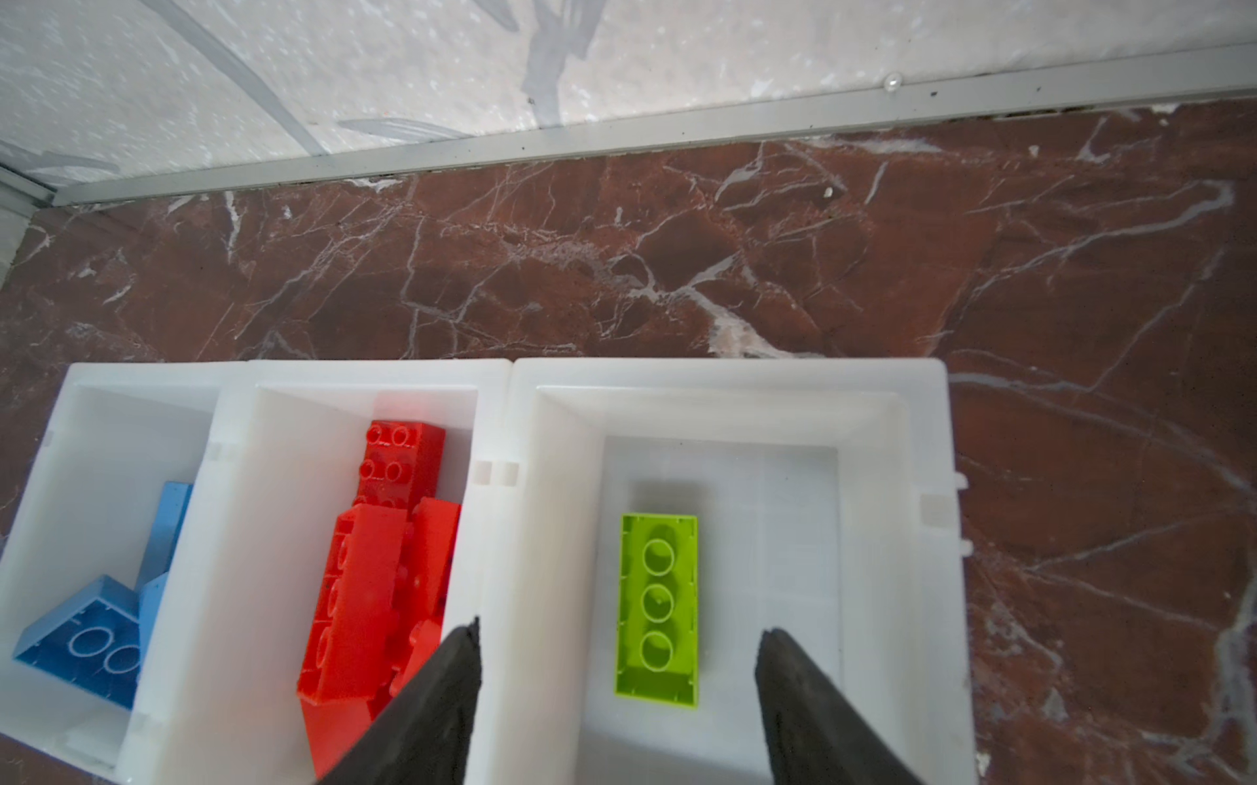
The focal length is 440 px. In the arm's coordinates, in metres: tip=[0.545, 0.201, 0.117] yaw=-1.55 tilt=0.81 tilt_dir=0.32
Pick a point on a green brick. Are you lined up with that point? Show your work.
Green brick: at (656, 633)
Spot straight below the gripper: (672, 600)
Offset right in the image ≈ -0.006 m
Offset up in the image ≈ -0.011 m
Image right, in the arm's axes = (cos(yaw), sin(yaw)) = (cos(-1.55), sin(-1.55)) = (0.021, -1.000)
Image up, in the arm's axes = (-sin(yaw), cos(yaw)) = (1.000, 0.021)
Move = offset right × image right + offset up × image up = -0.006 × (0.021, -1.000) + (-0.011) × (1.000, 0.021) = (-0.011, 0.006) m
New position = tip + move = (0.545, 0.201) + (-0.011, 0.006) = (0.534, 0.207) m
Distance to move = √((-0.011)² + 0.006²) = 0.013 m
Lined up (within 0.02 m)? 0.013 < 0.02, so yes
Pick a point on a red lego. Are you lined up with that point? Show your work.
Red lego: at (347, 668)
Spot straight below the gripper: (672, 600)
Offset right in the image ≈ -0.113 m
Offset up in the image ≈ -0.021 m
Image right, in the arm's axes = (cos(yaw), sin(yaw)) = (cos(-1.55), sin(-1.55)) = (0.021, -1.000)
Image up, in the arm's axes = (-sin(yaw), cos(yaw)) = (1.000, 0.021)
Move = offset right × image right + offset up × image up = -0.113 × (0.021, -1.000) + (-0.021) × (1.000, 0.021) = (-0.023, 0.113) m
New position = tip + move = (0.545, 0.201) + (-0.023, 0.113) = (0.522, 0.314) m
Distance to move = √((-0.023)² + 0.113²) = 0.115 m
Lined up (within 0.02 m)? 0.115 ≥ 0.02, so no
